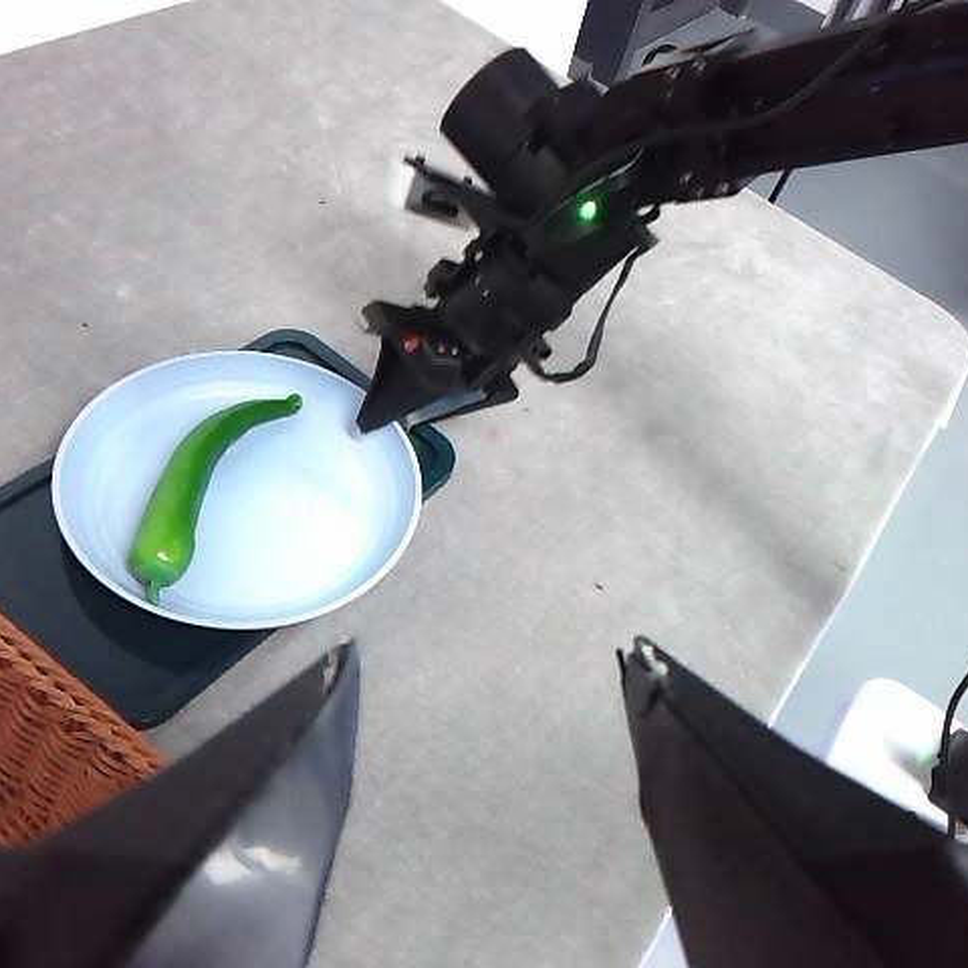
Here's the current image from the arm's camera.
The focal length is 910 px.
> What's the range from the camera to the plate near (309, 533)? Use centimetres.
roughly 54.2cm
> Q: how far are the fingertips from the pepper? Use centimetres.
roughly 43.3cm
> How far left/right must the TCP travel to sit in line with the plate? Use centimetres.
left by 11.0cm
